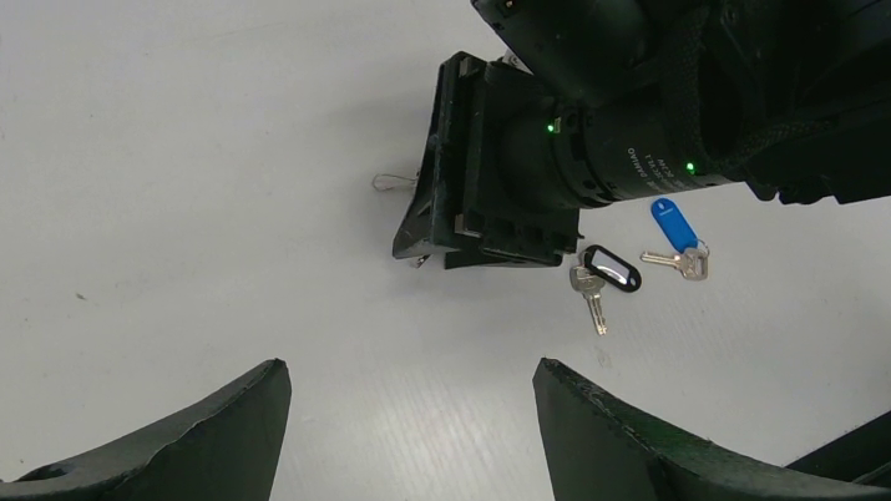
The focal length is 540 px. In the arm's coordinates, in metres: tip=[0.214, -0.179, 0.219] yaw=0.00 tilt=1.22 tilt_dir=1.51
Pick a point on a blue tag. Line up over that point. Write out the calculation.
Blue tag: pixel (668, 217)
Spot straight below the gripper: (369, 439)
Offset right in the image ≈ 0.223 m
Offset up in the image ≈ 0.169 m
Image right, in the arm's axes = (cos(yaw), sin(yaw)) = (cos(0.00), sin(0.00)) = (1.000, 0.000)
Image up, in the arm's axes = (-sin(yaw), cos(yaw)) = (0.000, 1.000)
Move = offset right × image right + offset up × image up = 0.223 × (1.000, 0.000) + 0.169 × (0.000, 1.000) = (0.223, 0.169) m
New position = tip + move = (0.214, -0.179) + (0.223, 0.169) = (0.437, -0.010) m
Distance to move = √(0.223² + 0.169²) = 0.280 m
Already lined up (within 0.02 m)? 0.280 ≥ 0.02, so no
